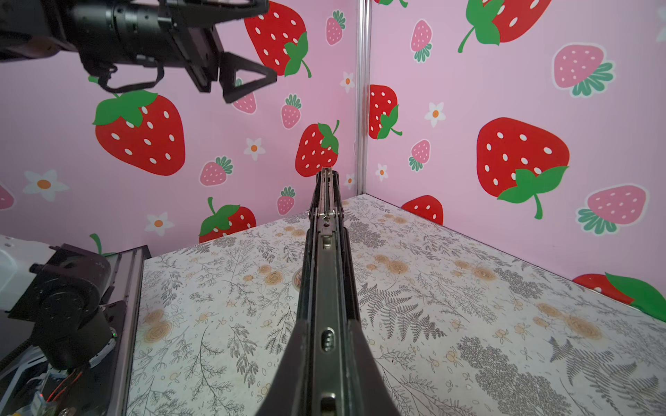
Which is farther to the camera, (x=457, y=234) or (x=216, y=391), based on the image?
(x=457, y=234)

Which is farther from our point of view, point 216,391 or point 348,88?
point 348,88

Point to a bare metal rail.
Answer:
[326,295]

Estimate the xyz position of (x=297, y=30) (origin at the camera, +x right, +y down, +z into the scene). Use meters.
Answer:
(-0.092, -0.468, 0.678)

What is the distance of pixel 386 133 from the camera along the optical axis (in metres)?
0.82

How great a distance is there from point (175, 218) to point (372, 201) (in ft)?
2.01

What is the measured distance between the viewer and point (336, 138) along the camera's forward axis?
2.798 feet

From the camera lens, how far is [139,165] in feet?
1.84

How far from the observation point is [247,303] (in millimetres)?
431

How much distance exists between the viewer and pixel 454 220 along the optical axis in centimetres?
67.2

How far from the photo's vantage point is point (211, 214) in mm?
683

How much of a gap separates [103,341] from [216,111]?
0.50 metres

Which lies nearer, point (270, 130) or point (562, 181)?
point (562, 181)

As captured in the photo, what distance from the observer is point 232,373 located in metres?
0.32

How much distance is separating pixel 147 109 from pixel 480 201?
84.1cm

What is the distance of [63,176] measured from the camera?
497 mm

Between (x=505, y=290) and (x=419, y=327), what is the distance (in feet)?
0.66

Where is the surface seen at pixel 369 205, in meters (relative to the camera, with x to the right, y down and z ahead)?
(0.140, 0.011, 0.812)
